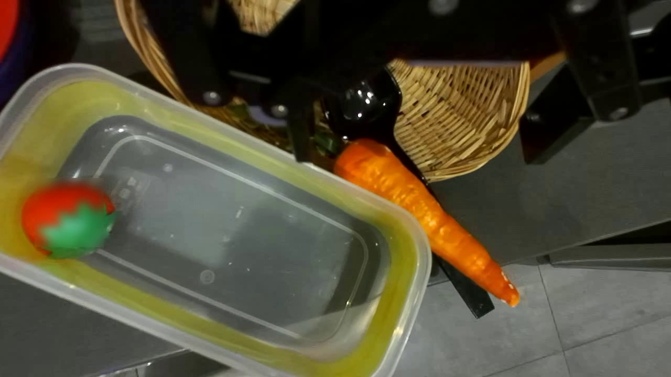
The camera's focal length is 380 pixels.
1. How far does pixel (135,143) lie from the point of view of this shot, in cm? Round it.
Close to 30cm.
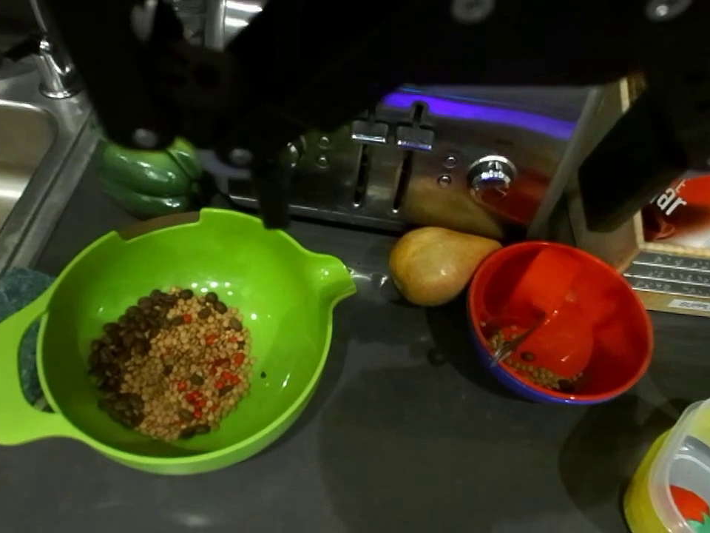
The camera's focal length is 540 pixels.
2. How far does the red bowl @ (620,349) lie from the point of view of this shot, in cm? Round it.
Close to 39cm.
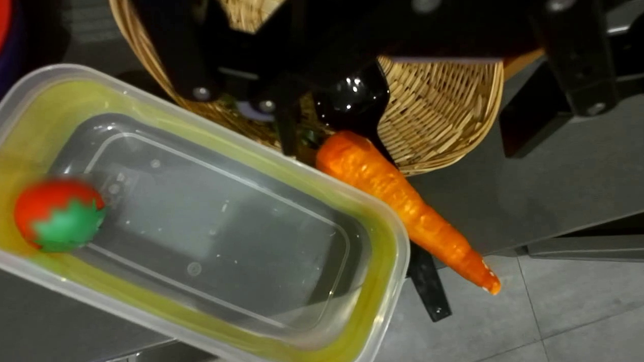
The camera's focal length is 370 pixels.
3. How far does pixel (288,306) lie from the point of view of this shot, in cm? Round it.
Close to 30cm.
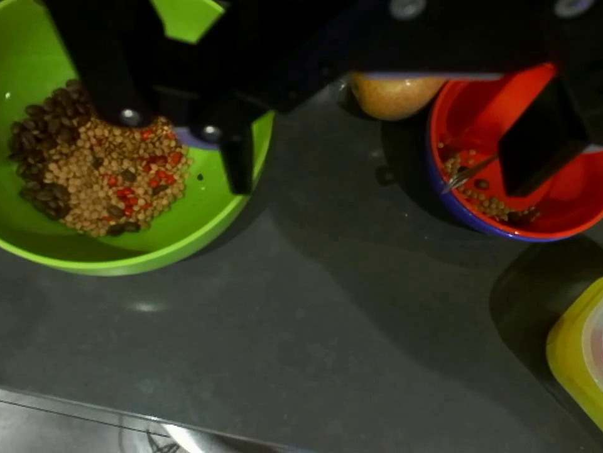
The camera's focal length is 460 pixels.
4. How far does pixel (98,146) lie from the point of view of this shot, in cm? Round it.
Close to 31cm.
